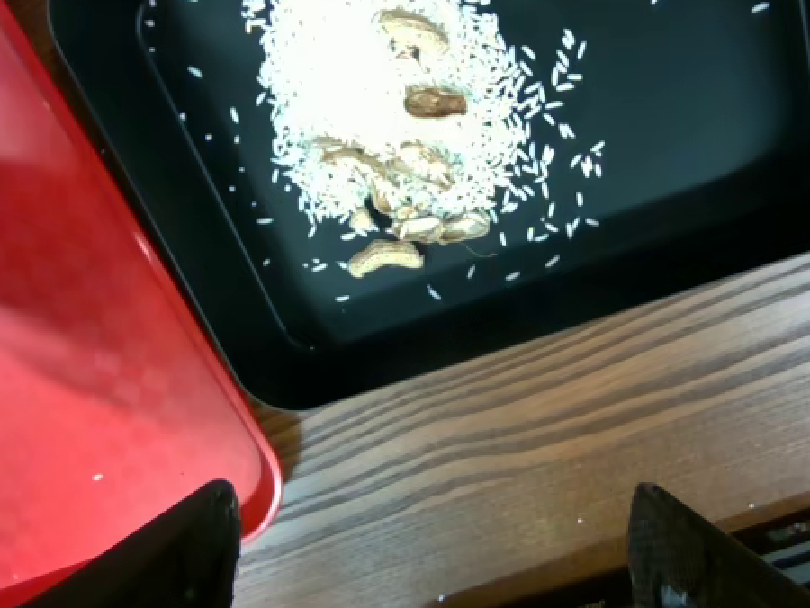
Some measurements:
Question: How far is the fingertip position from the black tray at (724, 153)?
Answer: 20.8 centimeters

Question: Current distance from fingertips to the scraps at (436, 103)?
Answer: 17.4 centimeters

